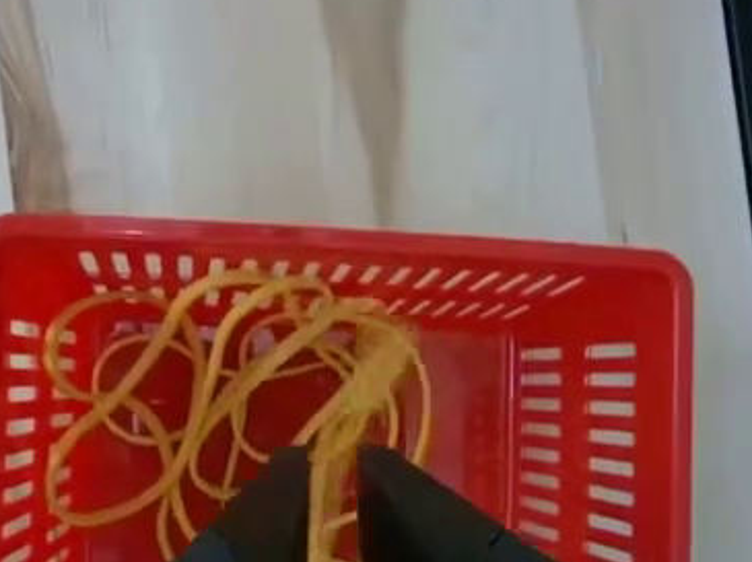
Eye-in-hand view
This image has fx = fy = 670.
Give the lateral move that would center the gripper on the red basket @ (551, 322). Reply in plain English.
Maybe 6.3 cm right.

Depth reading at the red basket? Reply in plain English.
Looks like 18.0 cm.

